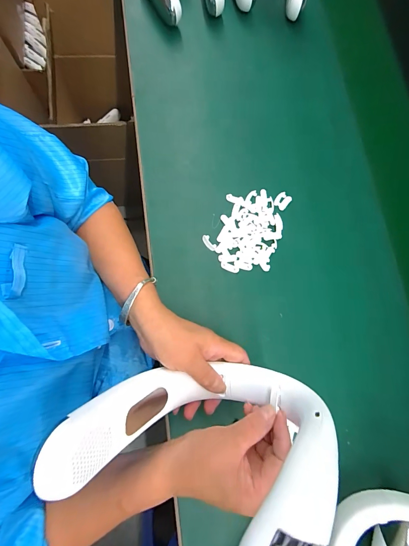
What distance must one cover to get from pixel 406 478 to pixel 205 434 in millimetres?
330

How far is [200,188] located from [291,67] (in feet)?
0.985

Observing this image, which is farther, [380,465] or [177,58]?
[177,58]

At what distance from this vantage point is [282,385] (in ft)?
1.020

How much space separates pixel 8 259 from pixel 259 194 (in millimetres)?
349

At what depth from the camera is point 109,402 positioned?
268 millimetres

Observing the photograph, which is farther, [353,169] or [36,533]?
[353,169]

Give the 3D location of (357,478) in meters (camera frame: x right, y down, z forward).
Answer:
(0.201, 0.265, 0.411)

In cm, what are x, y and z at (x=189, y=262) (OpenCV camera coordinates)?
(-2.2, -1.9, 43.1)

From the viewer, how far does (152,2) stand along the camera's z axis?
47.2cm

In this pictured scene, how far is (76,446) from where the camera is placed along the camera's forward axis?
0.752 feet

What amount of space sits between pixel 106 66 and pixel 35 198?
34.81 inches

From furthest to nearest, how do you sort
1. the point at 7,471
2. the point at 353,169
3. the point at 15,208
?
the point at 353,169
the point at 7,471
the point at 15,208

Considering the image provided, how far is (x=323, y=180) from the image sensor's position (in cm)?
48.0

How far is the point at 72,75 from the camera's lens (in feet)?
3.110

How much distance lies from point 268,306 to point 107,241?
0.246m

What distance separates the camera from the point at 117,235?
38.3cm

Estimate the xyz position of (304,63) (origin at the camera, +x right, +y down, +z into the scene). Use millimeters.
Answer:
(186, -389, 497)

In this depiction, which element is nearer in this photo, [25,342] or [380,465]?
[25,342]

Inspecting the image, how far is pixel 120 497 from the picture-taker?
311 millimetres

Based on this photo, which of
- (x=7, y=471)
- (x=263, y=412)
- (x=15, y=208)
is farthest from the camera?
(x=263, y=412)

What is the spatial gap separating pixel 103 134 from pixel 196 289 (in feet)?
1.545

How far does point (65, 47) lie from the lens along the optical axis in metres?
0.822
